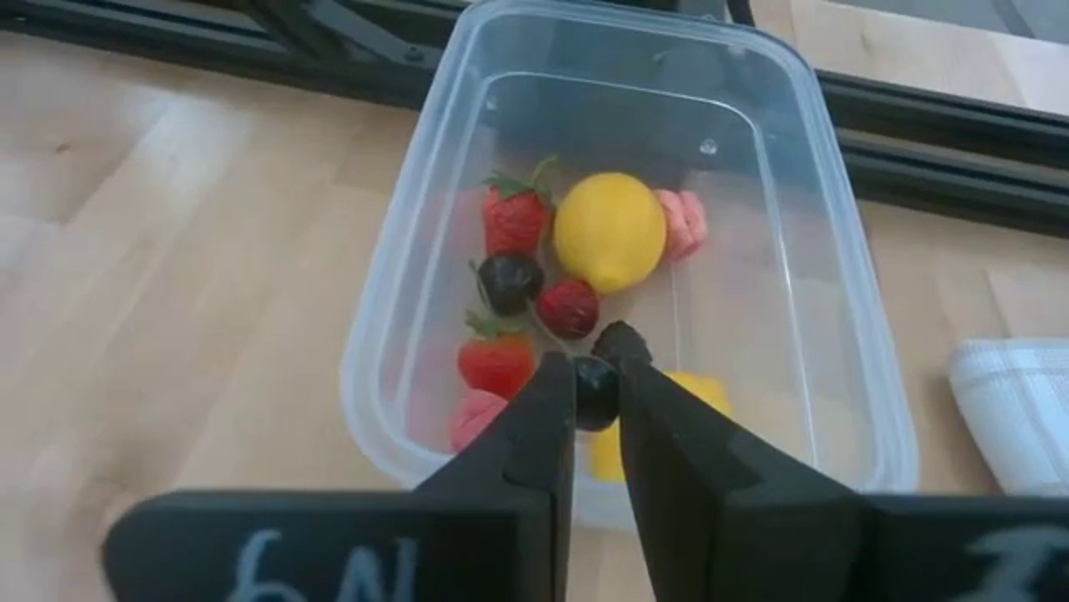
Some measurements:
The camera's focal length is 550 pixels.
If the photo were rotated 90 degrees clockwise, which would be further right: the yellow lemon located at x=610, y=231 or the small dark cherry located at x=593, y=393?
the yellow lemon
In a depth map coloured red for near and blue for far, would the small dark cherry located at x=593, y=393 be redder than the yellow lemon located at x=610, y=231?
yes
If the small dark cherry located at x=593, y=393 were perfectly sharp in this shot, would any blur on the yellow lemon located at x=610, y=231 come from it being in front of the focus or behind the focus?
behind the focus
